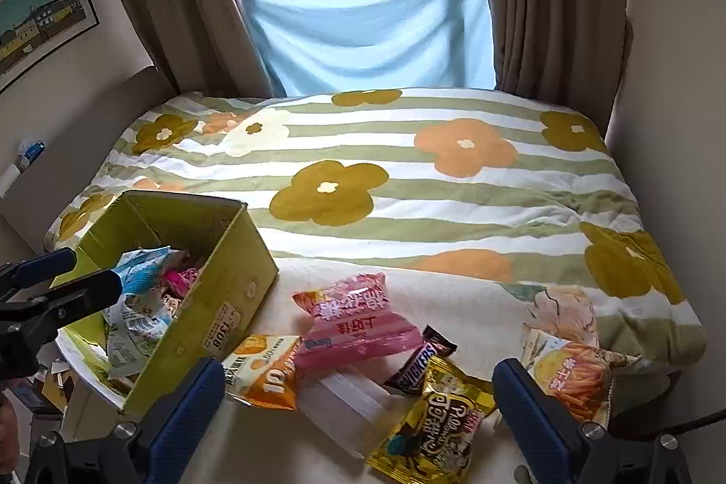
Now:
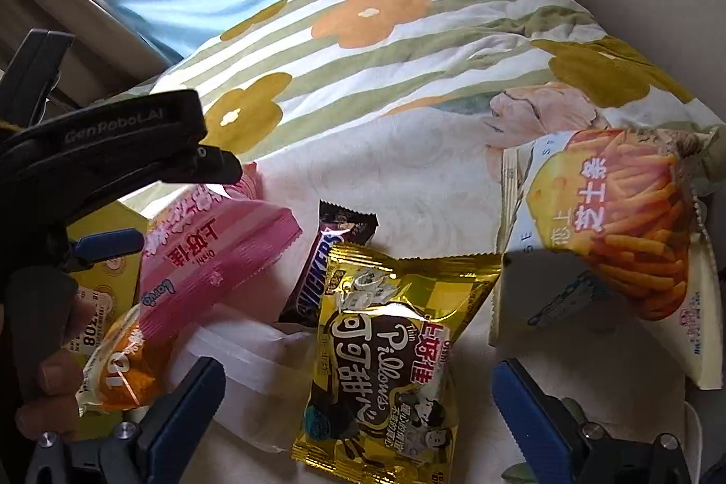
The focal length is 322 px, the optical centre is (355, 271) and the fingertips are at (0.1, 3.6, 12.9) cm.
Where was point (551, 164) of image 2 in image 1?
[551, 354]
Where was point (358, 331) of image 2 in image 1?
[442, 403]
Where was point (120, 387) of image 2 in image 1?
[279, 394]
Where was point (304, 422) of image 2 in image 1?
[387, 443]
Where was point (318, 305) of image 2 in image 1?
[415, 384]
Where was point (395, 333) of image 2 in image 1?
[460, 409]
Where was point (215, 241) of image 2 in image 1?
[370, 328]
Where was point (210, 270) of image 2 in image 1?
[360, 344]
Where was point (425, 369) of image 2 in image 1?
[469, 428]
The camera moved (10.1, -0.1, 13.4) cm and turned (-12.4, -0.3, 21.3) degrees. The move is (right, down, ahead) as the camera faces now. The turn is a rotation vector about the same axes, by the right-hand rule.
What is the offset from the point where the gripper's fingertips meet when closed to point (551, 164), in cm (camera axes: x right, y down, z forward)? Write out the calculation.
In image 1: (551, 354)
Lens distortion: too large to triangulate
Depth by eye ≈ 11.2 cm
Right of the camera ≈ 8.3 cm
Down from the camera ≈ -4.5 cm
Offset = (right, down, depth) − fingertips = (8.3, -4.5, 11.2) − (0.1, 3.6, 12.9) = (8.2, -8.1, -1.7) cm
Between the fingers? no
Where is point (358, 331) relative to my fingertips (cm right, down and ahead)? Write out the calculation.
In image 1: (442, 403)
Lens distortion: too large to triangulate
Depth by eye ≈ 13.3 cm
Right of the camera = (x − centre x) × depth ÷ focal length = (358 − 355) × 13.3 ÷ 322 = 0.1 cm
Down from the camera = (y − centre y) × depth ÷ focal length = (331 − 271) × 13.3 ÷ 322 = 2.5 cm
Offset = (right, down, depth) − fingertips = (0.1, 2.5, 13.3) − (0.1, 3.6, 12.9) = (0.0, -1.1, 0.4) cm
Between the fingers? maybe
